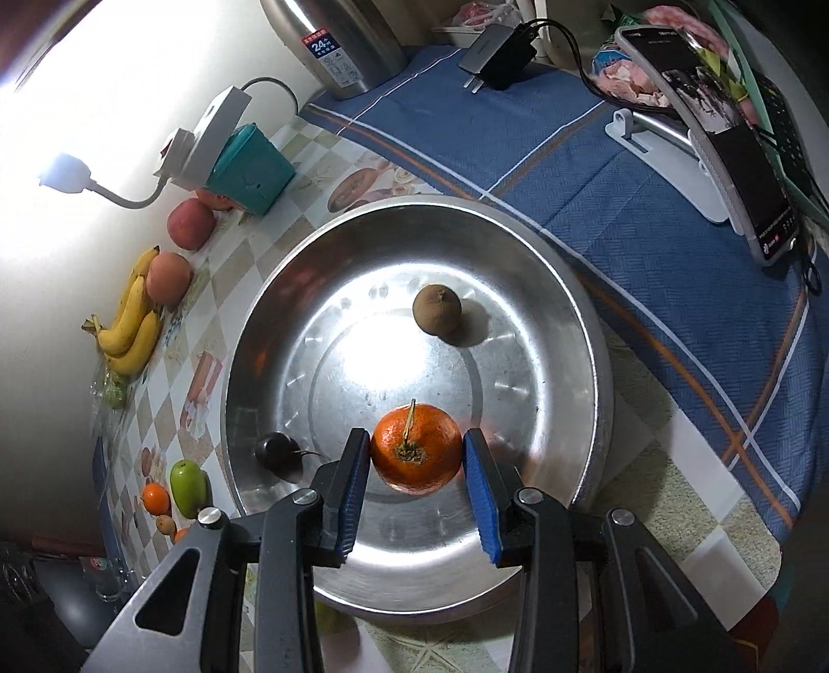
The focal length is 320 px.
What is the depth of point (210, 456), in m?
0.242
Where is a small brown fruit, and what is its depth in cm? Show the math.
Pixel: (436, 307)
Edge pixels: (437, 284), (437, 335)
Apparent size = 335 - 284 = 51 px
Physical size ~ 2.7 cm
Depth = focal length * physical size / apparent size = 320 * 2.7 / 51 = 16.9 cm
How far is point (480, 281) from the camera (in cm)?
17.1
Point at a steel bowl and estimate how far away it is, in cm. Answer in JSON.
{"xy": [332, 349], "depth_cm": 20.6}
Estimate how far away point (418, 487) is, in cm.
11.6
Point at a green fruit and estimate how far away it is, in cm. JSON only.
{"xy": [188, 484], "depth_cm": 21.3}
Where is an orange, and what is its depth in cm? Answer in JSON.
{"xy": [421, 461], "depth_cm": 11.2}
